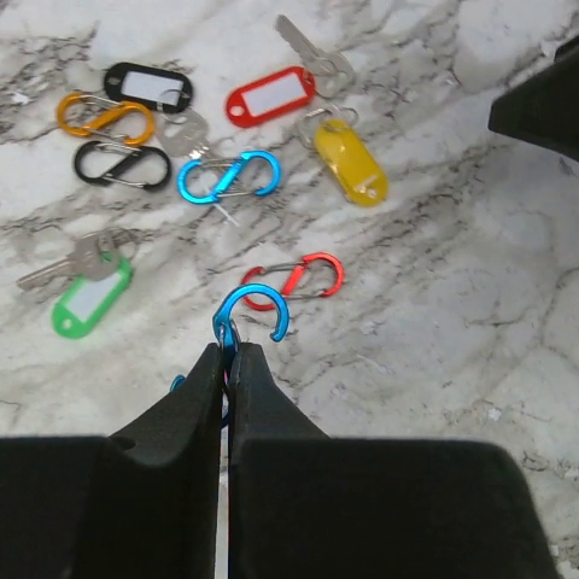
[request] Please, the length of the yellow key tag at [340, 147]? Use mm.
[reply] About 49 mm.
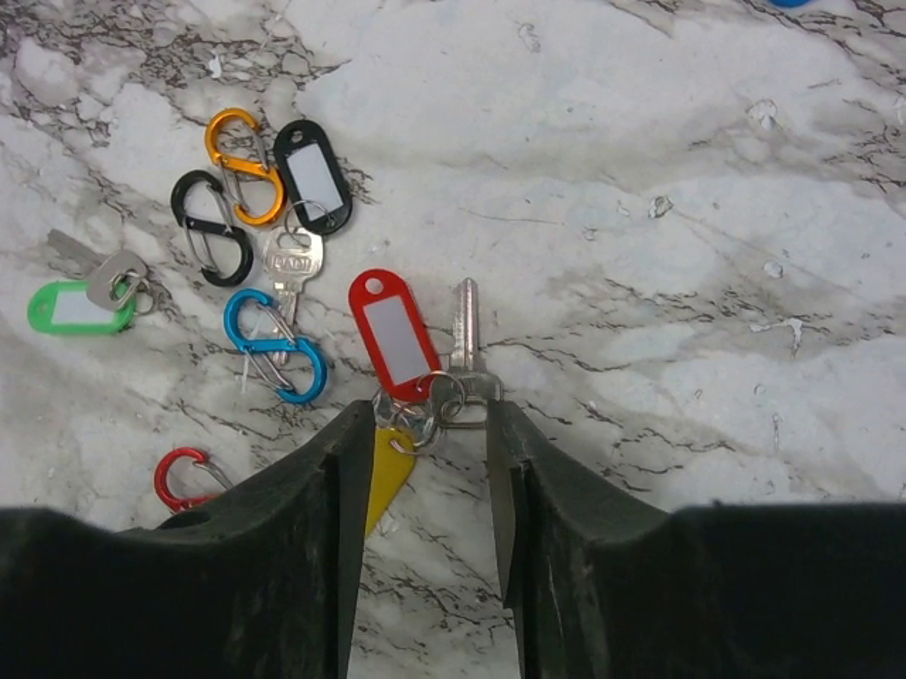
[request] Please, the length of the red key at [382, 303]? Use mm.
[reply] About 49 mm.
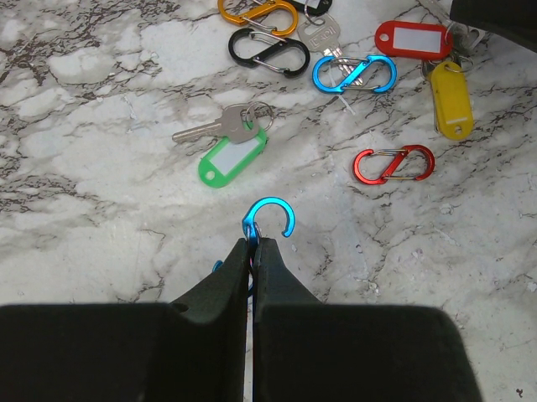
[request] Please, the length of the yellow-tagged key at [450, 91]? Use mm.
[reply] About 49 mm.
